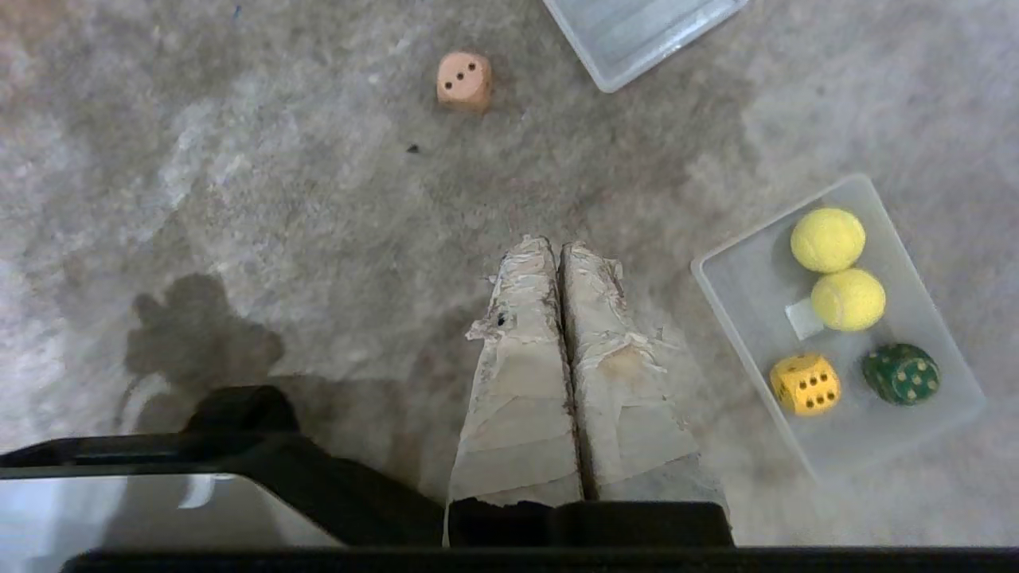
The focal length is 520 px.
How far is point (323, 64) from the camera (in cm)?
57.7
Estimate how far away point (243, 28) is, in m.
0.579
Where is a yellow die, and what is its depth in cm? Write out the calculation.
Pixel: (804, 384)
Endpoints: (776, 396), (836, 374)
Apparent span = sqrt((836 - 776)**2 + (396 - 374)**2) = 64 px
Physical span ~ 6.3 cm
Distance = focal length * physical span / apparent span = 520 * 6.3 / 64 = 51.2 cm
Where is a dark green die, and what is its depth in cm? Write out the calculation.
Pixel: (899, 374)
Endpoints: (876, 392), (927, 354)
Apparent span = sqrt((927 - 876)**2 + (392 - 354)**2) = 64 px
Physical span ~ 6.1 cm
Distance = focal length * physical span / apparent span = 520 * 6.1 / 64 = 49.6 cm
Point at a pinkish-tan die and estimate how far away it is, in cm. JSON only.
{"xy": [463, 79], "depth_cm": 51.9}
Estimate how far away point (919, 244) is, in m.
0.551
